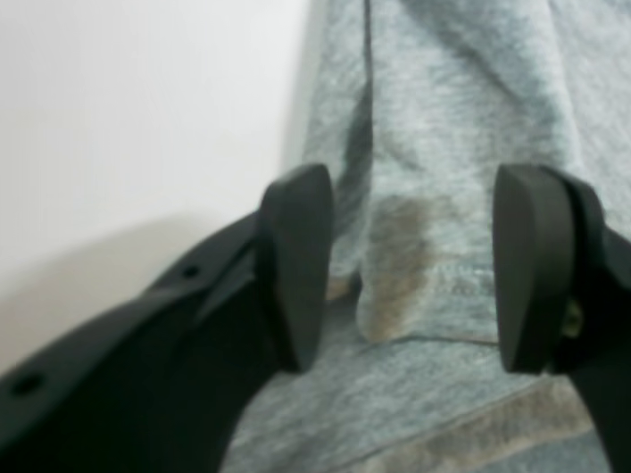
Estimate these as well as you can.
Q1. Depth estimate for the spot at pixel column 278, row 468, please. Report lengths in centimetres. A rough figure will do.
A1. 14 centimetres

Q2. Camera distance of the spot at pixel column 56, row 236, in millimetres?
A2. 162 millimetres

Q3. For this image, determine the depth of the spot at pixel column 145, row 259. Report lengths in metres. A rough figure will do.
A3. 0.16 metres

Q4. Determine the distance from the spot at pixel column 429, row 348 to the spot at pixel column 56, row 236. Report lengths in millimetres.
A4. 115 millimetres

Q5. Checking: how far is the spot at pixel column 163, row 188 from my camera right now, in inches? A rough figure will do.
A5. 6 inches

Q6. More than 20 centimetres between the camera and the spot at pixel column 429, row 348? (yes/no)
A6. no

